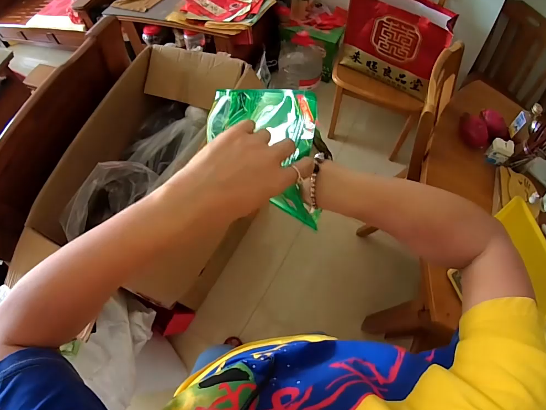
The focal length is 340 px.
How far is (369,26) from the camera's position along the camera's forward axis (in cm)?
115.9

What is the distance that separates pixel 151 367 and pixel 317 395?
0.946 metres

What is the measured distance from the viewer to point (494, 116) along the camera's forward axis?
828 millimetres

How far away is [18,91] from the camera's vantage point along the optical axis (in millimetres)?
1656

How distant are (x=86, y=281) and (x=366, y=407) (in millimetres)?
260

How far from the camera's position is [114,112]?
0.884 m

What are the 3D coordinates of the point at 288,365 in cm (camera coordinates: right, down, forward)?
(2.4, 18.6, 36.6)

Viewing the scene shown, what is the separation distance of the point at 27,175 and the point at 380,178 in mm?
847

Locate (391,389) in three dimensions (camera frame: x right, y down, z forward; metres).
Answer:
(0.120, 0.168, 0.273)

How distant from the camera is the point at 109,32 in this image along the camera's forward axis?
2.583 feet

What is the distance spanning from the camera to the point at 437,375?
0.243 m

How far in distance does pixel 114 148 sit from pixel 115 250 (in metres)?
0.832

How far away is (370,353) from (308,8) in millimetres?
1780

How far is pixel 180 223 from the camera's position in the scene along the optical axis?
10.87 inches

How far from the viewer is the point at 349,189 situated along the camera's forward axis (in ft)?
1.179

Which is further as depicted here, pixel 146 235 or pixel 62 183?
pixel 62 183

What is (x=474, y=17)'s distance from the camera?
1.182 meters

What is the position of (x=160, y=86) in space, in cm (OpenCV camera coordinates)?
(-33.2, -37.2, 96.0)

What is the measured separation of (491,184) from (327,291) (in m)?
0.855
